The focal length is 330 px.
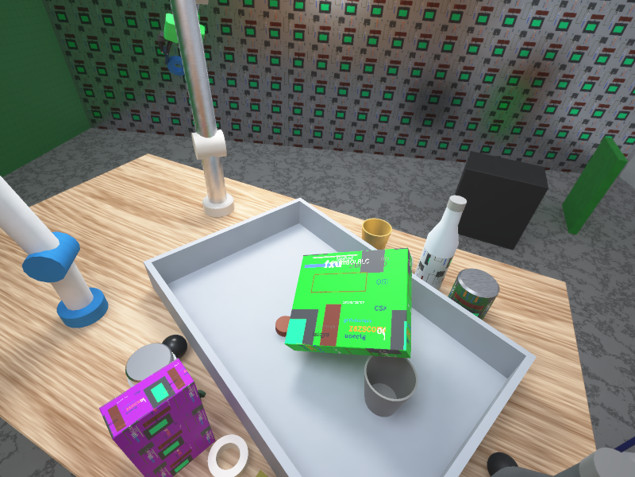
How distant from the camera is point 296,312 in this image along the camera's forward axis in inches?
21.76

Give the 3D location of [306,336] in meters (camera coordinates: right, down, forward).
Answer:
(-0.017, 0.157, 0.520)

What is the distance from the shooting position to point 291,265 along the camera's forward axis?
30.01 inches

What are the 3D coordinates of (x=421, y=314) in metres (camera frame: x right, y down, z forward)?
(0.213, 0.156, 0.670)

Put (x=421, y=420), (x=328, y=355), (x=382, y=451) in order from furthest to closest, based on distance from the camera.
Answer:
(x=328, y=355) → (x=421, y=420) → (x=382, y=451)

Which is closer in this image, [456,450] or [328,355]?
[456,450]

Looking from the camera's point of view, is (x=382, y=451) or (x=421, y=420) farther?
(x=421, y=420)

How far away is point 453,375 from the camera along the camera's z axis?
1.866 feet

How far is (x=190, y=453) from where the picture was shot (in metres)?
0.439

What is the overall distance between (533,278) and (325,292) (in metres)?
0.549

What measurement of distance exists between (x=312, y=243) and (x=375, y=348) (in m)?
0.400

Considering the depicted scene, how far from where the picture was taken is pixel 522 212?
2.175m

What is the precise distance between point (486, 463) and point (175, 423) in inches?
16.97

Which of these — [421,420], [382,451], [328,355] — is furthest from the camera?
[328,355]

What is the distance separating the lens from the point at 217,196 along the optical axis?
873mm

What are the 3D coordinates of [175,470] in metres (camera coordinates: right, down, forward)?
(-0.189, 0.306, 0.431)

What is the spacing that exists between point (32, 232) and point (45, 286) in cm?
25.4

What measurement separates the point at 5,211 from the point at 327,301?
0.485 m

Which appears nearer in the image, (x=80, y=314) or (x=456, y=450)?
(x=456, y=450)

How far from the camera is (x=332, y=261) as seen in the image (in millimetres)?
582

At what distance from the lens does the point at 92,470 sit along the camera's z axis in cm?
43.7

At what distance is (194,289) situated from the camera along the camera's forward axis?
2.256ft

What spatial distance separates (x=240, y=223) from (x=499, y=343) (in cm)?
56.9
